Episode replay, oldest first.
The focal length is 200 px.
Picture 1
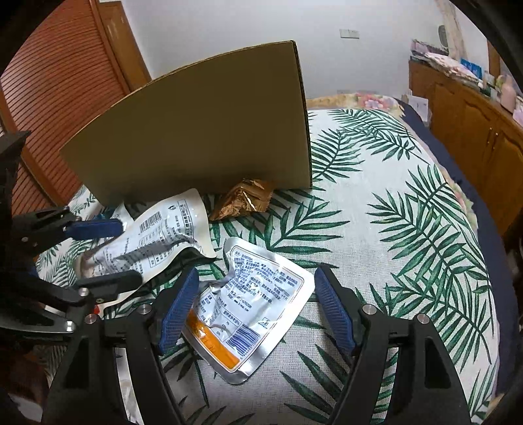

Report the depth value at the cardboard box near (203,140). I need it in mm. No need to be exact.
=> 146
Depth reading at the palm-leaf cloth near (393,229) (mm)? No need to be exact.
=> 127
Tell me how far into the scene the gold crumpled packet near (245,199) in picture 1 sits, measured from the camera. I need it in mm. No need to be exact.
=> 150
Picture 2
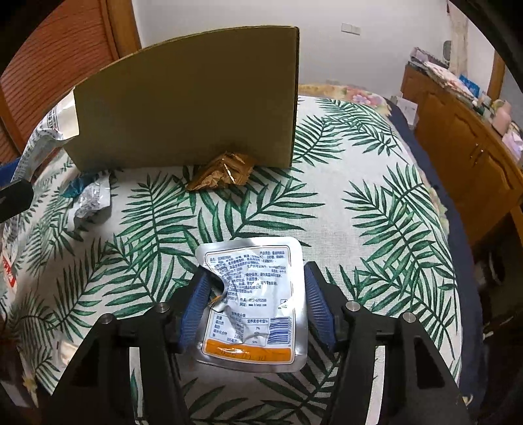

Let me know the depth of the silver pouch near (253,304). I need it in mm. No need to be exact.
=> 105
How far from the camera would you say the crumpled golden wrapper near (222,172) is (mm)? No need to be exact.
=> 153
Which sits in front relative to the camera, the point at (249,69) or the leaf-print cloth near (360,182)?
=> point at (249,69)
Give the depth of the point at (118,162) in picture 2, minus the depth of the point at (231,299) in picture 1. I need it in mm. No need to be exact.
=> 85
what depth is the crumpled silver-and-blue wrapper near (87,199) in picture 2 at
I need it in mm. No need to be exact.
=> 152
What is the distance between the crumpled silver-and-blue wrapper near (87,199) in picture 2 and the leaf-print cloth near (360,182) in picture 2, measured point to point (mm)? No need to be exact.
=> 269
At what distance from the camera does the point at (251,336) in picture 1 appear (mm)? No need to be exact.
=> 102
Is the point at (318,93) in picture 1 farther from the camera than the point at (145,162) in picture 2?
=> yep
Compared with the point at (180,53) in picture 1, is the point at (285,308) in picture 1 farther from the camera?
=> nope
